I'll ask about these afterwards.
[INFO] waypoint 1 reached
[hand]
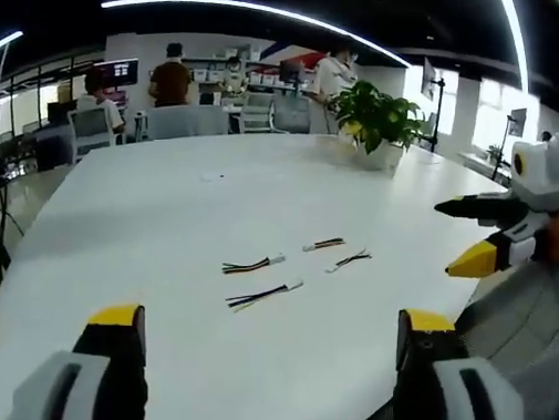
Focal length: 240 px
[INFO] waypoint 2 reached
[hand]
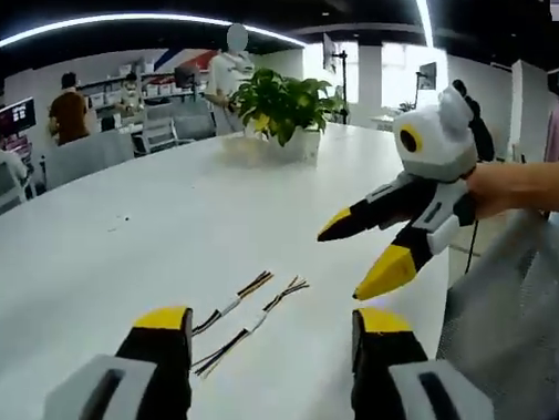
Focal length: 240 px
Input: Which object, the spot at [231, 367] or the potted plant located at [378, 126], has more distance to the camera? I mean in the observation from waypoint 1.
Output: The potted plant located at [378, 126].
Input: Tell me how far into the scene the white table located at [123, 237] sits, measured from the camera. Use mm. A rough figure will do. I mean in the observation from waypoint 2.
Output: Approx. 384 millimetres.
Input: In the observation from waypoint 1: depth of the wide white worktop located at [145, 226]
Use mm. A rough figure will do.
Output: Approx. 370 millimetres.
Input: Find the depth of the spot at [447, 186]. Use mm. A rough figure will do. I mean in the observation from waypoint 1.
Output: Approx. 792 millimetres.
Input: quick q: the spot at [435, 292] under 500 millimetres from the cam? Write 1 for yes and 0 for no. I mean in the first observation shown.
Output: 1
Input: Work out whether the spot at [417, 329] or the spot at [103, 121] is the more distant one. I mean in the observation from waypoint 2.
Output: The spot at [103, 121].
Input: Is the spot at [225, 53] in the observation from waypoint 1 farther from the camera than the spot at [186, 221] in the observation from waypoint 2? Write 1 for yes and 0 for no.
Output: 1
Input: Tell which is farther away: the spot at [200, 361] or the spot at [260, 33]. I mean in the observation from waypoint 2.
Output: The spot at [260, 33].
